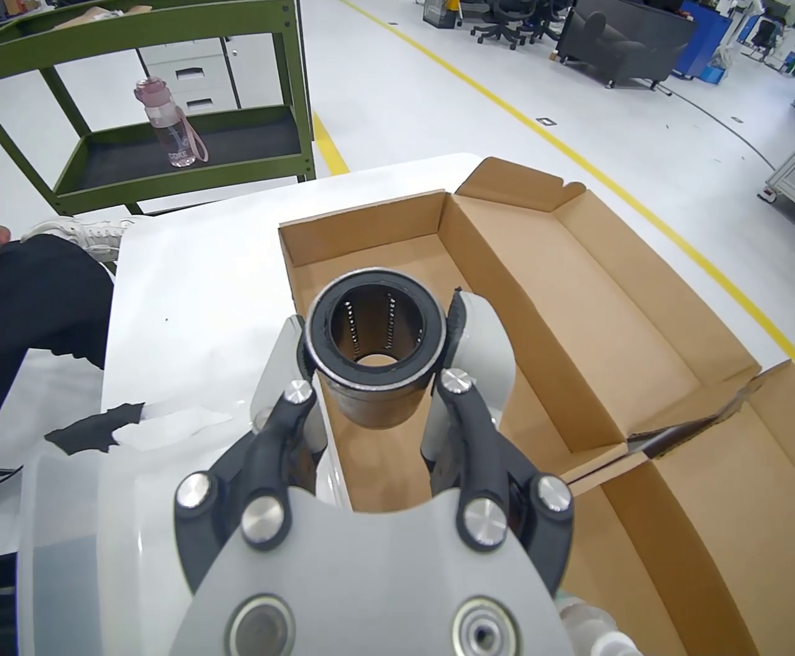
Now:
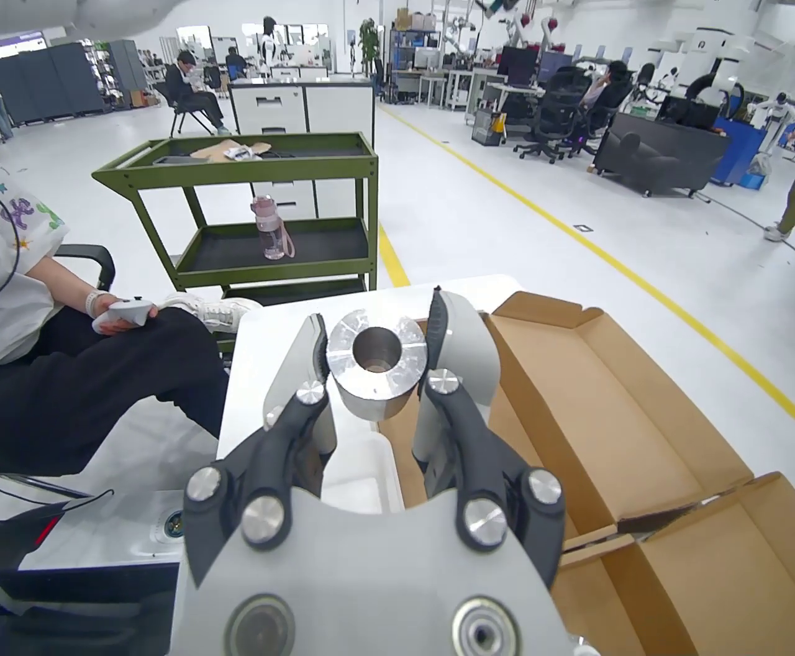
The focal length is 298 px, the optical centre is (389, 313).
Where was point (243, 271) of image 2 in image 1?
[141, 183]
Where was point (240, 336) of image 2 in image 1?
[122, 252]
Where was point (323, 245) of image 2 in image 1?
[243, 143]
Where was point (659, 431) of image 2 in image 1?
[650, 322]
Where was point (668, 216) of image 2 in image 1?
[632, 109]
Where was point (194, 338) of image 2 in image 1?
[73, 270]
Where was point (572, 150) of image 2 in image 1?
[534, 35]
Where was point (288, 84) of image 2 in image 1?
out of view
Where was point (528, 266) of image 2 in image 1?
hidden
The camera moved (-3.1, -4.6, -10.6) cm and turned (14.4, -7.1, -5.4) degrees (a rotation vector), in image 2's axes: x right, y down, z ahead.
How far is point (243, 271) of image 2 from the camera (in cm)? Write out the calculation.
Match in image 1: (141, 183)
Lens distortion: too large to triangulate
Depth ≈ 94.1 cm
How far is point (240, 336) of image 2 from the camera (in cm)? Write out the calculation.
Match in image 1: (122, 252)
Lens distortion: too large to triangulate
Depth ≈ 55.2 cm
